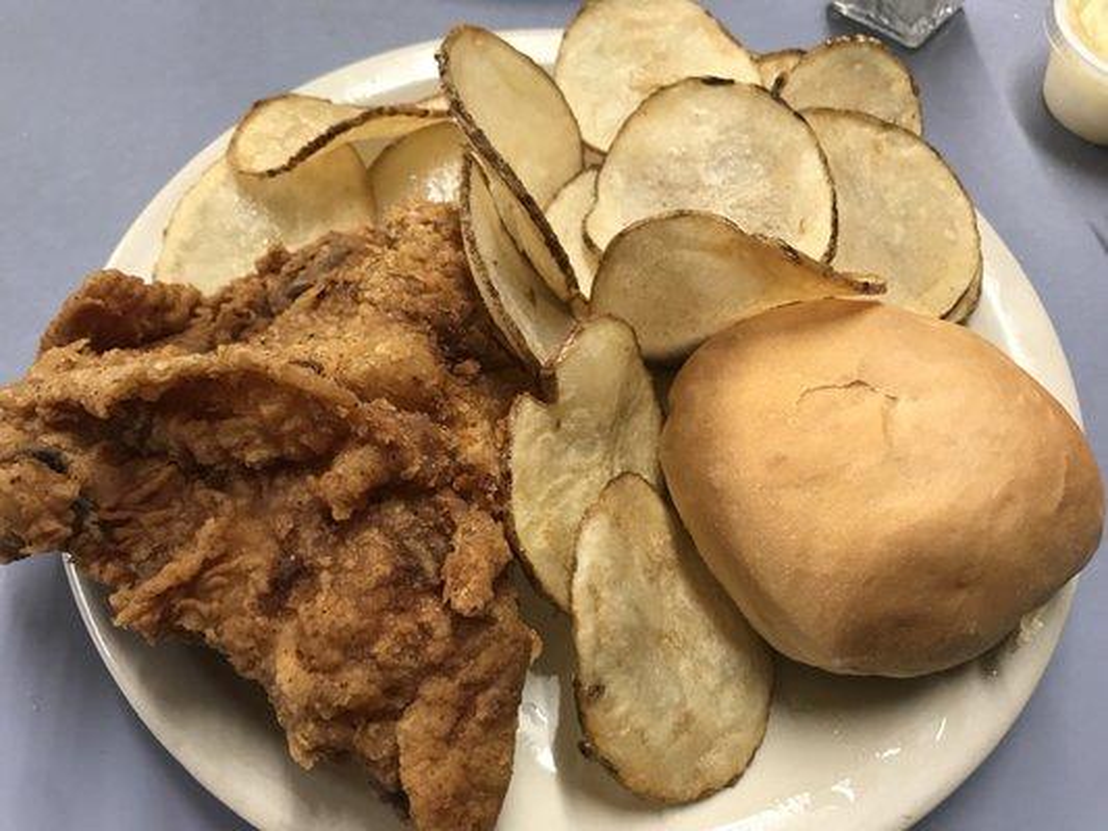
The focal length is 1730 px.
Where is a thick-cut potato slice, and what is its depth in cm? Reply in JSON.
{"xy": [664, 653], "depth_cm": 36.9}
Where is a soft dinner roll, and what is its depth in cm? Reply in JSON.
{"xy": [878, 483], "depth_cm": 36.1}
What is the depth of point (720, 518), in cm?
37.0
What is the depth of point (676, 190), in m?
0.42
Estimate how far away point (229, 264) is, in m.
0.43
